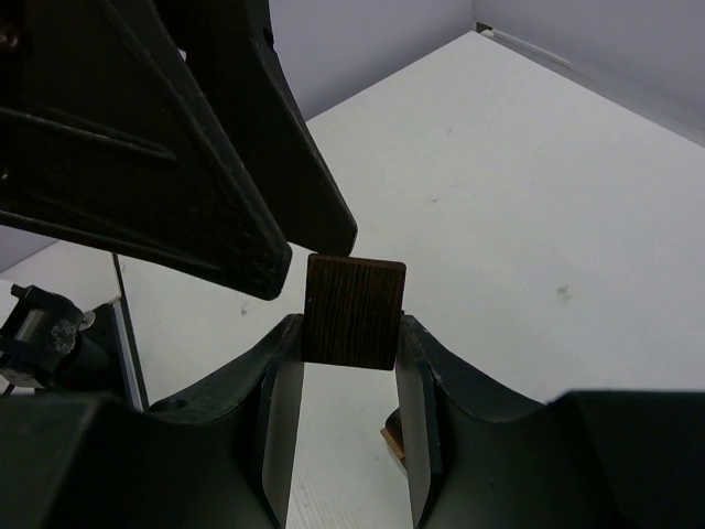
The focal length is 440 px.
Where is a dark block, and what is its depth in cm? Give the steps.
Position in the image: (354, 311)
Edges: (347, 365), (357, 258)
Size in pixels = √((357 - 347)² + (365 - 258)²) = 107 px
Actual size ≈ 3.4 cm
Depth = focal length · actual size / size in pixels = 440 · 3.4 / 107 = 14.0 cm
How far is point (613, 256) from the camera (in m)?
0.450
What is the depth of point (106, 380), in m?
0.497
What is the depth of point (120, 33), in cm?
8.6
